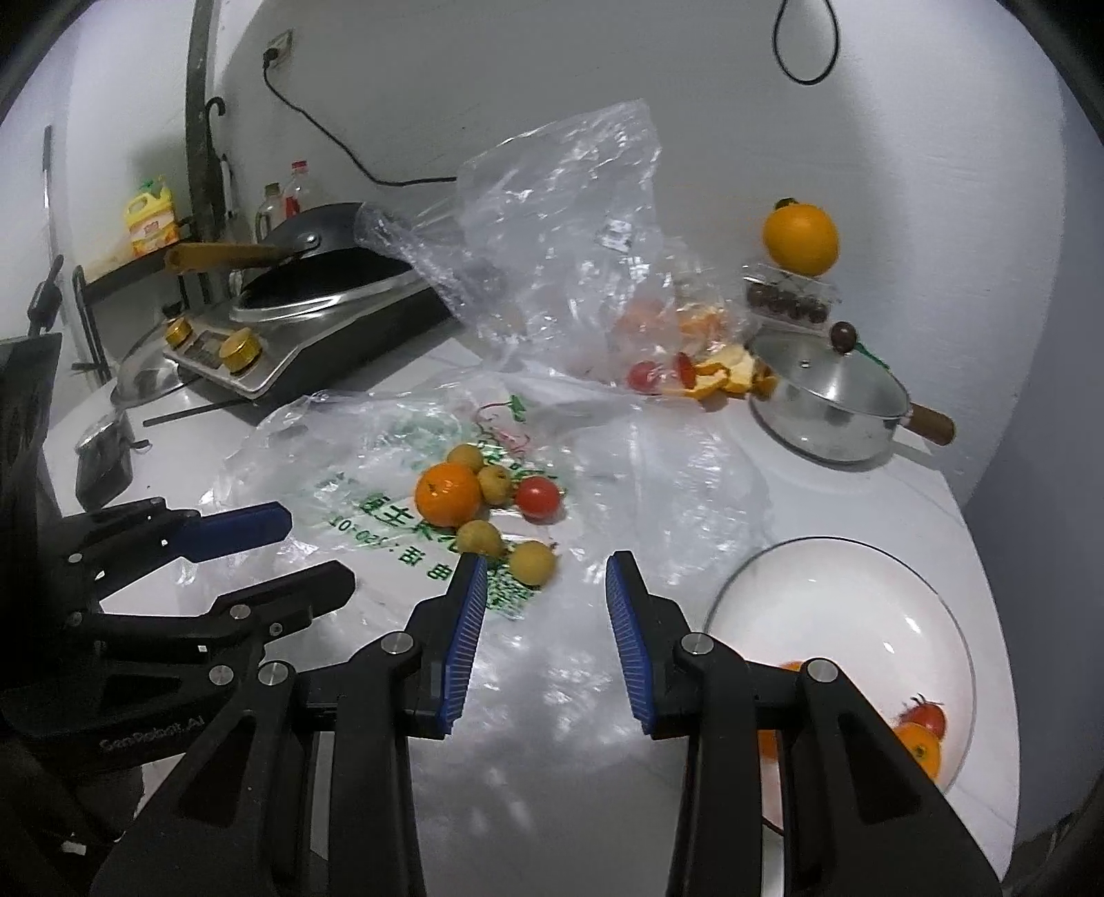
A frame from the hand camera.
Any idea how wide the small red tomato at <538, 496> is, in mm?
28 mm.
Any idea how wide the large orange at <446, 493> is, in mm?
40 mm.
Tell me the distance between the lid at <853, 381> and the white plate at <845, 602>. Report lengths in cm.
24.1 cm.
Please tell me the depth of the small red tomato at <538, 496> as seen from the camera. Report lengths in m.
0.254 m.
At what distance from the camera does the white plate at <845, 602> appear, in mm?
195 mm.
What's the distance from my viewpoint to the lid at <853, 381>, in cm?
33.0 cm.
